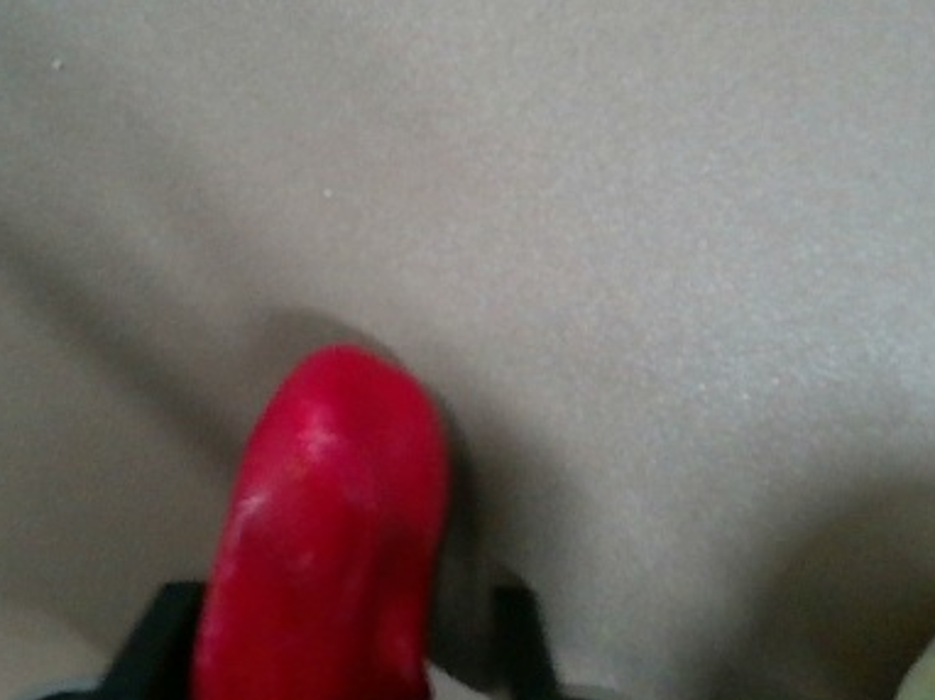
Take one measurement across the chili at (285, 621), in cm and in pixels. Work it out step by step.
Actual size ≈ 2.9 cm
Edge pixels: (200, 612), (426, 638)
Size in the image = √((426 - 200)² + (638 - 612)²) = 227 px
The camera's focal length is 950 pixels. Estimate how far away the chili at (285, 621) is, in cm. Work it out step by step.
Distance = focal length · actual size / size in the image = 950 · 2.9 / 227 = 12.1 cm
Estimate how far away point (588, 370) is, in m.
0.14
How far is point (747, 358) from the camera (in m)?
0.14
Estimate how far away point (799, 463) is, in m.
0.14
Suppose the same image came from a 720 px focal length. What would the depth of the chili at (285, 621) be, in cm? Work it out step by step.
Distance = focal length · actual size / size in the image = 720 · 2.9 / 227 = 9.2 cm
